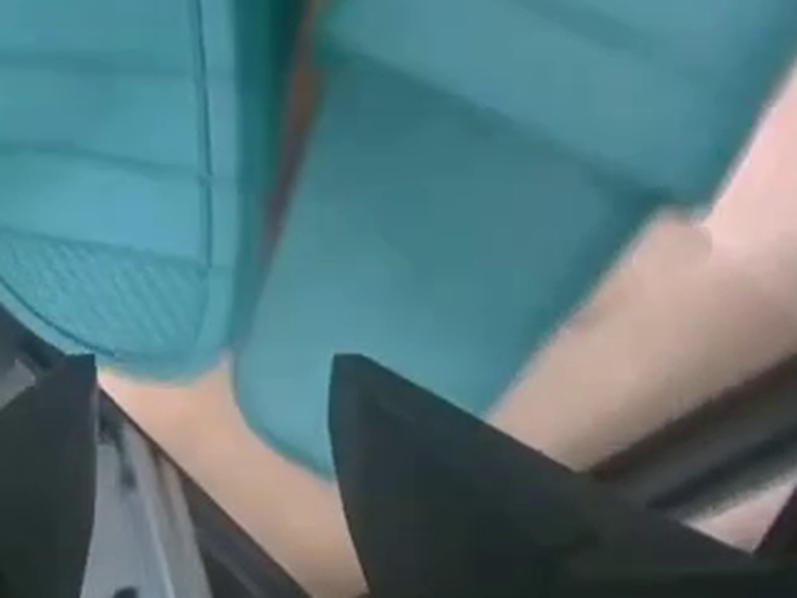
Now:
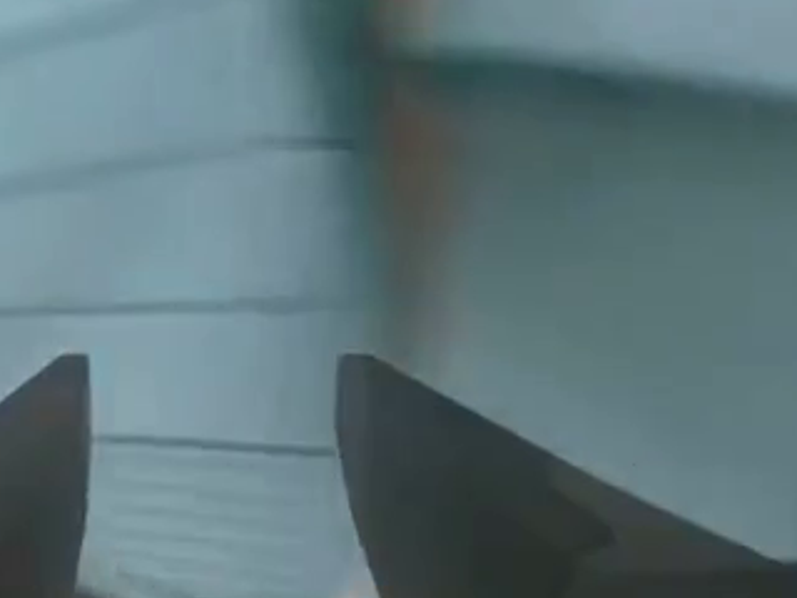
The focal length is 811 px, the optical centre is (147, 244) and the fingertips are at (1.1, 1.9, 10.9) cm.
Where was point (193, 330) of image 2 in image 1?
[143, 182]
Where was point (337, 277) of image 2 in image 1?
[246, 168]
